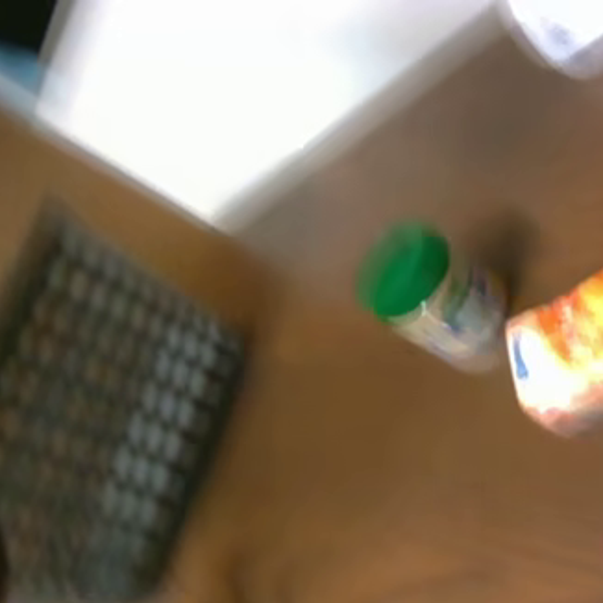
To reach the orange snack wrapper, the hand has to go right.
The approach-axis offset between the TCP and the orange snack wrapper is 19.5 cm.
